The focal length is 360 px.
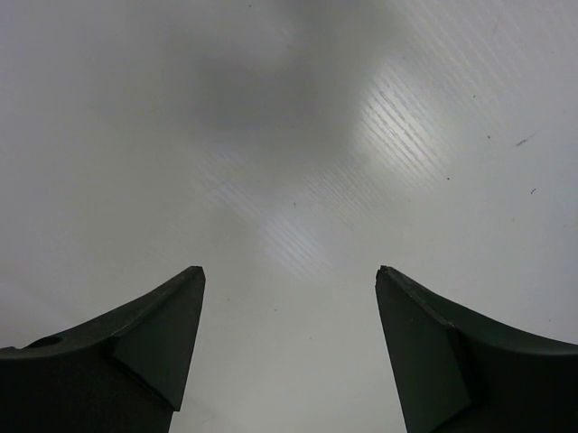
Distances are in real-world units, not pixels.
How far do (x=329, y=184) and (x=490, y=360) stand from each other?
189 millimetres

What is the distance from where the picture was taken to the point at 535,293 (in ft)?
0.930

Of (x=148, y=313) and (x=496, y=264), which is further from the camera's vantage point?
(x=496, y=264)

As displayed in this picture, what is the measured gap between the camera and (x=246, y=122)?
227mm

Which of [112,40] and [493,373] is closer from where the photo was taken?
[493,373]

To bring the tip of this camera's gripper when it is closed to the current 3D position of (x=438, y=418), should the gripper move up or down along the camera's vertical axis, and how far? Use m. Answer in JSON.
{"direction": "down", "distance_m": 0.027}

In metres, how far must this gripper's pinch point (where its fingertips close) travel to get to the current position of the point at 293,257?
0.129

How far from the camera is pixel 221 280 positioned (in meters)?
0.294

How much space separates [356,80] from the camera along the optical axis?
211 mm

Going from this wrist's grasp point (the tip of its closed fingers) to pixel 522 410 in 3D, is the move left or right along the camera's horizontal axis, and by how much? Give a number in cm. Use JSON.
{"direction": "right", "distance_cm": 4.1}

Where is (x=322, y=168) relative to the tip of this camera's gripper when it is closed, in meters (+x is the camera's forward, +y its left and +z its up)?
(0.091, -0.021, 0.057)

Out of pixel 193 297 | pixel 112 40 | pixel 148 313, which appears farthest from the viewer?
pixel 112 40

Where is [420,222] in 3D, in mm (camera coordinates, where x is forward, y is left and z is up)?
(257, -90, -1)

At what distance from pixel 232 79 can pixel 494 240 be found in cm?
21.6

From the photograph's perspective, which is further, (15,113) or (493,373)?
(15,113)

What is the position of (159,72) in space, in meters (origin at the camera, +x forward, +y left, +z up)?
(0.215, 0.083, 0.090)

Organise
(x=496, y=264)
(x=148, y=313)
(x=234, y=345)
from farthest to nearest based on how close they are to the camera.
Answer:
(x=234, y=345), (x=496, y=264), (x=148, y=313)

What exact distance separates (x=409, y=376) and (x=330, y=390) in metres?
0.279

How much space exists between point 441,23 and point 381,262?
164 mm

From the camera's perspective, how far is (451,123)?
22.1 centimetres

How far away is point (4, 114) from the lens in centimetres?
23.3

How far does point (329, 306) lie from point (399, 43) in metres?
0.202

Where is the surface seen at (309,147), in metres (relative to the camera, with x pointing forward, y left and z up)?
(0.234, -0.009, 0.048)

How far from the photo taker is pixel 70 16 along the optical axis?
0.202 metres

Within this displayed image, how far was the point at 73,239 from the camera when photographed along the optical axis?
28.1cm

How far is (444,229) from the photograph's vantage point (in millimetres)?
259

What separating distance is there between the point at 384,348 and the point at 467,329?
0.265 m
